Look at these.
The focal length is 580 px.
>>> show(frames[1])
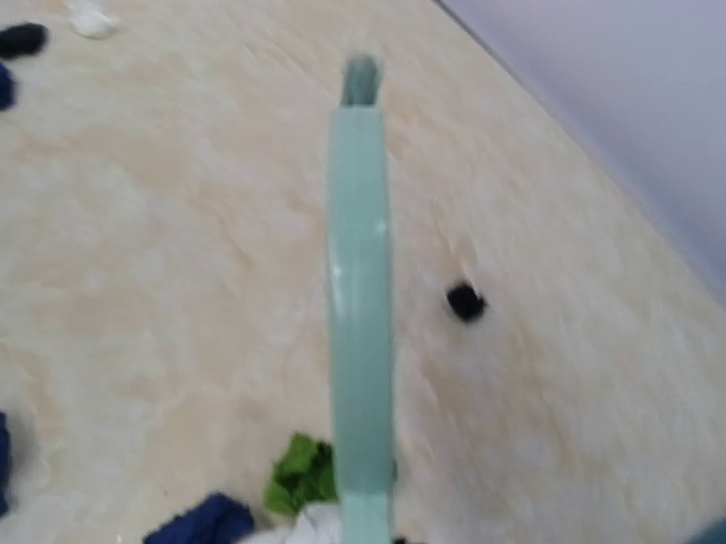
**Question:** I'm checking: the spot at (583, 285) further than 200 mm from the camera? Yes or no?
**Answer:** Yes.

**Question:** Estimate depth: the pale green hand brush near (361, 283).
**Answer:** The camera is 86 mm from the pale green hand brush near (361, 283).

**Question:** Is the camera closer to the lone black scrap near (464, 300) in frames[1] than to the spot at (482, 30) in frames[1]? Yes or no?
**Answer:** Yes.

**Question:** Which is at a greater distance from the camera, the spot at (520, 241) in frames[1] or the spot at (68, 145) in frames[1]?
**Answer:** I think the spot at (520, 241) in frames[1].

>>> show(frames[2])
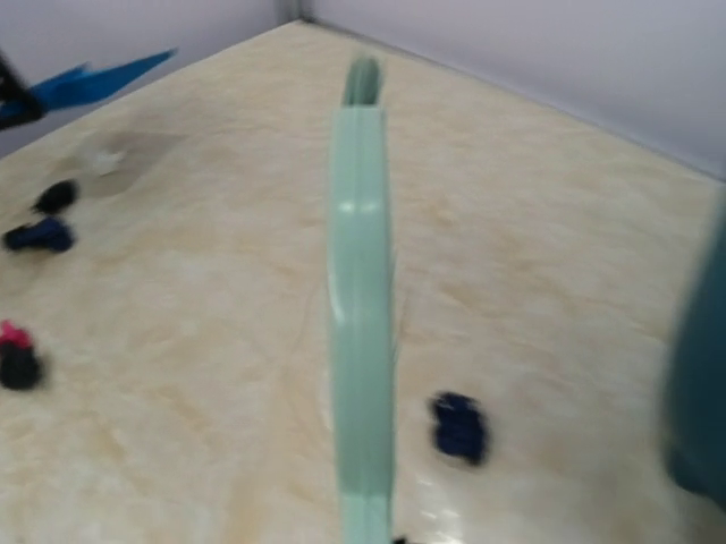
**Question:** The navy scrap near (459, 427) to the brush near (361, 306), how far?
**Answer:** I get 249 mm.

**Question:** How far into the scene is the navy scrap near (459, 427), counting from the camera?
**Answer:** The depth is 314 mm.

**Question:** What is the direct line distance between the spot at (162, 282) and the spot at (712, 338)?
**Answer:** Best guess: 373 mm.

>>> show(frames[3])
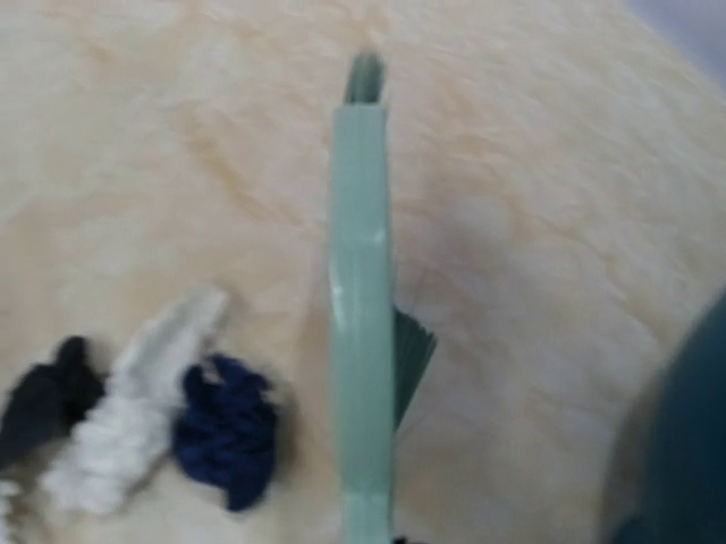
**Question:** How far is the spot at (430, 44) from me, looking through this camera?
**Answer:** It's about 299 mm away.

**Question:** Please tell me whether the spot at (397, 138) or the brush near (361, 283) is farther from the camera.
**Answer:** Farther: the spot at (397, 138)

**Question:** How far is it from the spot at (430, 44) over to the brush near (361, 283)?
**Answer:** 250 mm

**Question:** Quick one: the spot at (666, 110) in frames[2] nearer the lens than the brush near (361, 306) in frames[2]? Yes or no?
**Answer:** No.

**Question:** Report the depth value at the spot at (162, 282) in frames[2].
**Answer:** That's 438 mm.

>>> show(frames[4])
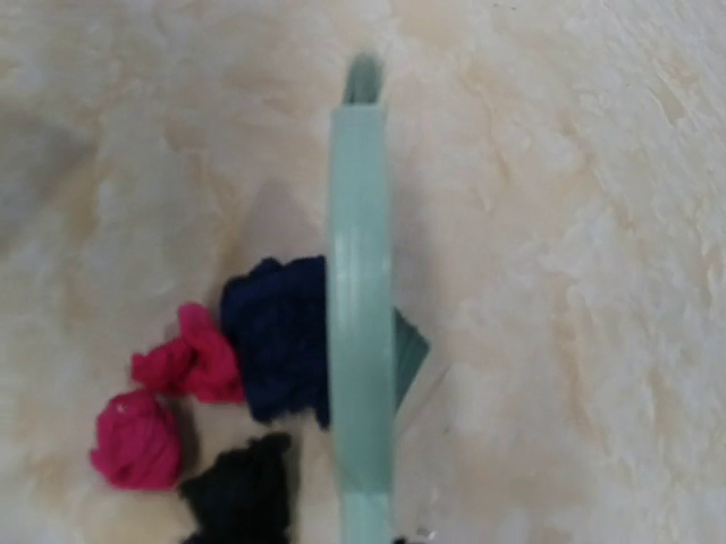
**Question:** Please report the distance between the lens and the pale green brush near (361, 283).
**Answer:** I'd estimate 86 mm.

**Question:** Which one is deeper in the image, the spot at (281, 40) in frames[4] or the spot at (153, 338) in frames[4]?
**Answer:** The spot at (281, 40) in frames[4].

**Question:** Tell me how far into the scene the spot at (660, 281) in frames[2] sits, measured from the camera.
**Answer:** 403 mm, roughly.

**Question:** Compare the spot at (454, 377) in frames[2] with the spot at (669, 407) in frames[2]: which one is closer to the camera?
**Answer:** The spot at (669, 407) in frames[2] is nearer the lens.

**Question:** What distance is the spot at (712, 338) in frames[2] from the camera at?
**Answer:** Around 243 mm.

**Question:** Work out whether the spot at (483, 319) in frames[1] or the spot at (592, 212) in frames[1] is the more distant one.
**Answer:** The spot at (592, 212) in frames[1] is the more distant one.

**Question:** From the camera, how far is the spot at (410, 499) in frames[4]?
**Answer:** 188 mm or so.

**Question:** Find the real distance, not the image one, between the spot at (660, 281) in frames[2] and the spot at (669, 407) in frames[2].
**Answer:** Around 126 mm, point to point.

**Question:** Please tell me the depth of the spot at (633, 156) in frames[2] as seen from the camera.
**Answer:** The depth is 516 mm.

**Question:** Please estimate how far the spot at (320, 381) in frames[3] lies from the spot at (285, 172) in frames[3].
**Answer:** 90 mm or so.

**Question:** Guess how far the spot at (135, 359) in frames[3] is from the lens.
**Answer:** About 178 mm.

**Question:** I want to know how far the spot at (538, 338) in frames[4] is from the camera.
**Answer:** Roughly 231 mm.

